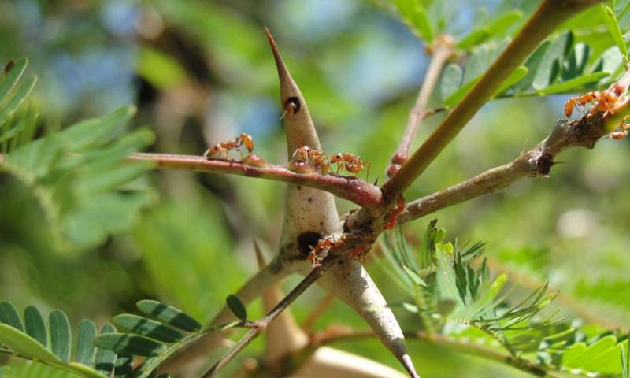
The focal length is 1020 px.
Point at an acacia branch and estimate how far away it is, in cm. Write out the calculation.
Pixel: (275, 173)
Opposite edges: (131, 154), (379, 192)
Size in pixels = √((379 - 131)² + (192 - 154)²) = 251 px
True size ≈ 2.4 cm
Depth = focal length × true size / size in pixels = 1020 × 2.4 / 251 = 9.8 cm
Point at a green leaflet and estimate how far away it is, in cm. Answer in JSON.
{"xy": [573, 83], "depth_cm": 12.2}
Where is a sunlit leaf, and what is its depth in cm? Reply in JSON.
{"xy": [129, 344], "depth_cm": 10.3}
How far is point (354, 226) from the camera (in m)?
0.101
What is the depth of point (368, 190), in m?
0.097
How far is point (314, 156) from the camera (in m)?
0.099
